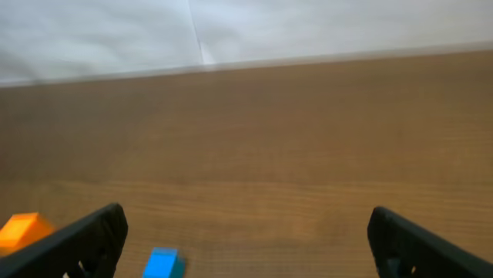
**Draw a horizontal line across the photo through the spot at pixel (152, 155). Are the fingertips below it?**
Yes.

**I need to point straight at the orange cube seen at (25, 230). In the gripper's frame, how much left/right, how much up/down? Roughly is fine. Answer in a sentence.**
The in-plane displacement from the gripper axis to the orange cube seen at (25, 230) amounts to 19 centimeters left and 9 centimeters down.

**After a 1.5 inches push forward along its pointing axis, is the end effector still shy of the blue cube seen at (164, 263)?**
Yes

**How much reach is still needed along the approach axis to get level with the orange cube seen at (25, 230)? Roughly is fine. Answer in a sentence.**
The forward distance from the fingertips along the tool axis to the orange cube seen at (25, 230) is 8 centimeters.

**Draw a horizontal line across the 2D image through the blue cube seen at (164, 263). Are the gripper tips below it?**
No.

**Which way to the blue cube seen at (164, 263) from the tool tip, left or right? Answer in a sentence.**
The lateral correction needed for the blue cube seen at (164, 263) is to the left.

